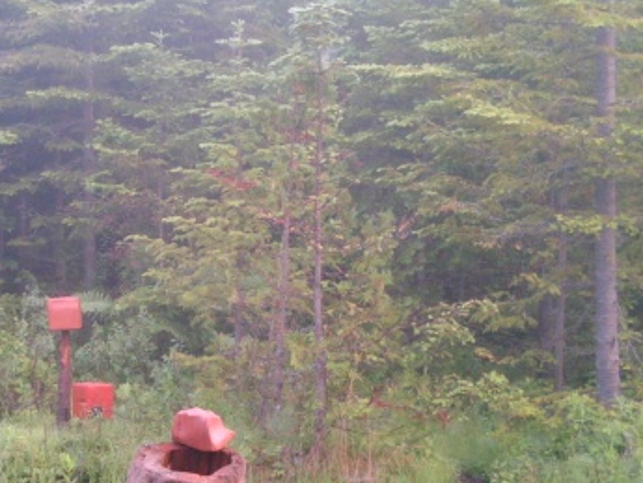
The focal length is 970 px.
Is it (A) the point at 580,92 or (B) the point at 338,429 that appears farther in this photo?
(A) the point at 580,92

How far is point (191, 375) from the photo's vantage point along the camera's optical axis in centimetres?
1021

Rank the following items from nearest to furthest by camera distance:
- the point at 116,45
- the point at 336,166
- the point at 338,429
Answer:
the point at 338,429
the point at 336,166
the point at 116,45

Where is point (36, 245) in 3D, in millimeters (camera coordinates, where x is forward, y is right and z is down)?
(15950, -4777, 51)

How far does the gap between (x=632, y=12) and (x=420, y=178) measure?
3195mm

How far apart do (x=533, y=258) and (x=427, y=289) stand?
1610 millimetres

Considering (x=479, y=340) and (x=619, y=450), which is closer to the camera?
(x=619, y=450)

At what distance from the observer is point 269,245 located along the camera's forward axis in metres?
9.26

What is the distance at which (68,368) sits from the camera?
27.3 feet

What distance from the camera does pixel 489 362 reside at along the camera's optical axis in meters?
11.8

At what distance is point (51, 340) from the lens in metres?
11.8

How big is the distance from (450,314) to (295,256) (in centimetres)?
157

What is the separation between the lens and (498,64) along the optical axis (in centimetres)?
1101

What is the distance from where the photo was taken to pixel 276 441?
8360mm

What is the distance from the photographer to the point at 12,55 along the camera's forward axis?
14999 mm

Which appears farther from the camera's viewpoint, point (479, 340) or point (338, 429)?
point (479, 340)

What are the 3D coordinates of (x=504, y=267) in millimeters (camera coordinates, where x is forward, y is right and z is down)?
(12489, 2264, 336)

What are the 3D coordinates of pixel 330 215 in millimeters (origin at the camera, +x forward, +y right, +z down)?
(10185, 89, -267)

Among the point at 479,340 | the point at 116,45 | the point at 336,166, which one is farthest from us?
the point at 116,45

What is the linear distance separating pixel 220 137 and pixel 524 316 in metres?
5.80

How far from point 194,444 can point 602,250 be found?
6.96 m

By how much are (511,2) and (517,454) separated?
6656 mm

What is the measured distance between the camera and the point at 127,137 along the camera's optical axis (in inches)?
563
